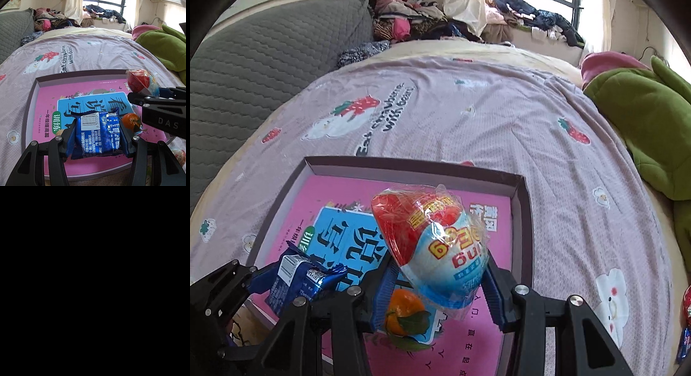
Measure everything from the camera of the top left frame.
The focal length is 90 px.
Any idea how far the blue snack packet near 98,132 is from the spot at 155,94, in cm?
Looks like 10.5 cm.
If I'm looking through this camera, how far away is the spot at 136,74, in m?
It's about 0.119 m away.
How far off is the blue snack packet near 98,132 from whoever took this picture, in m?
Estimated at 0.090 m.
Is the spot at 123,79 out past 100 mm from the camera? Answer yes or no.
Yes
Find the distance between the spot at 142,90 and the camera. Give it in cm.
11.9 cm from the camera.
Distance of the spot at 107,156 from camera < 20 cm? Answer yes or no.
Yes
